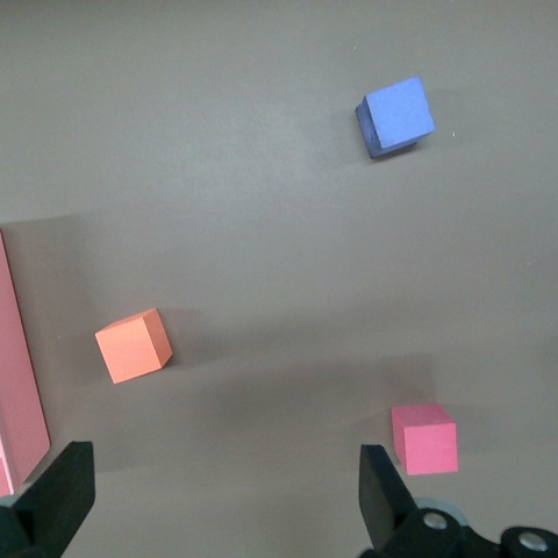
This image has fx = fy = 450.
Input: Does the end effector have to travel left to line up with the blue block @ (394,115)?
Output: no
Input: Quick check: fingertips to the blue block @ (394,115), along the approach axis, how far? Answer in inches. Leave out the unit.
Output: 12.6
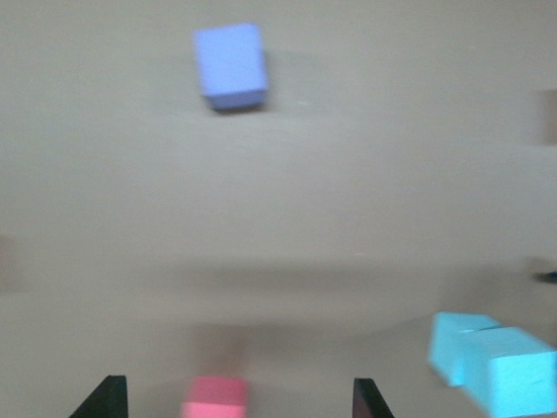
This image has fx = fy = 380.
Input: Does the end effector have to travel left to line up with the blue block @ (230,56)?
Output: yes
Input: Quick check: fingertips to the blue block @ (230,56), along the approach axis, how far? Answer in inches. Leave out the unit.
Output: 8.1
